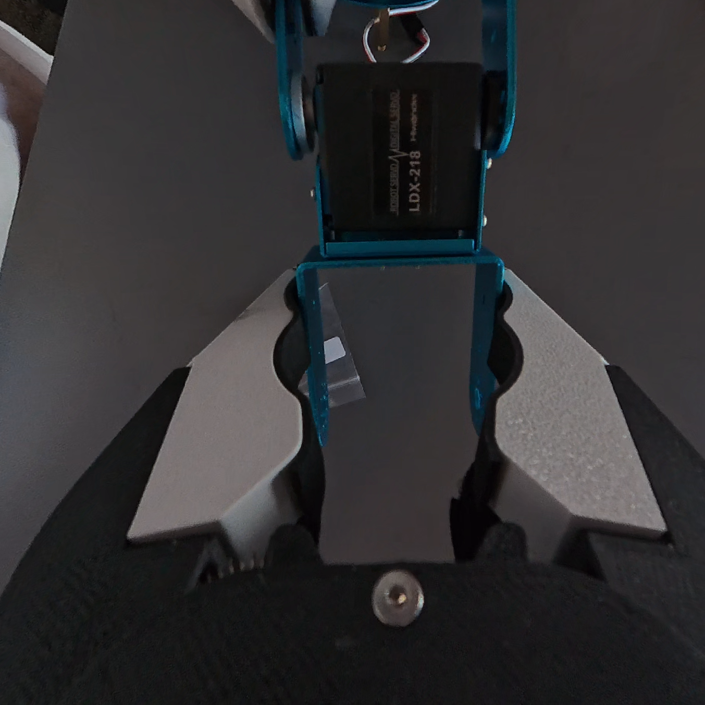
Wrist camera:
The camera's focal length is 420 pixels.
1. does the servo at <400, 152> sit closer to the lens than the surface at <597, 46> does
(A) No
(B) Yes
B
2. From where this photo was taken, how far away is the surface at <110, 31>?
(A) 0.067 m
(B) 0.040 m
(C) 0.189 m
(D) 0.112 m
C
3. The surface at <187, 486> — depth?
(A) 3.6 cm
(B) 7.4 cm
B
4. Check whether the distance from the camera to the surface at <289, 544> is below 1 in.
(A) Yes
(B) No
B
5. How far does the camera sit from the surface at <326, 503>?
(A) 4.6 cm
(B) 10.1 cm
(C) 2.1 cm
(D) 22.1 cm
D
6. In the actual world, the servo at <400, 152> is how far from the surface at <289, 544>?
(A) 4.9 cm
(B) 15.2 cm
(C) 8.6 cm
C
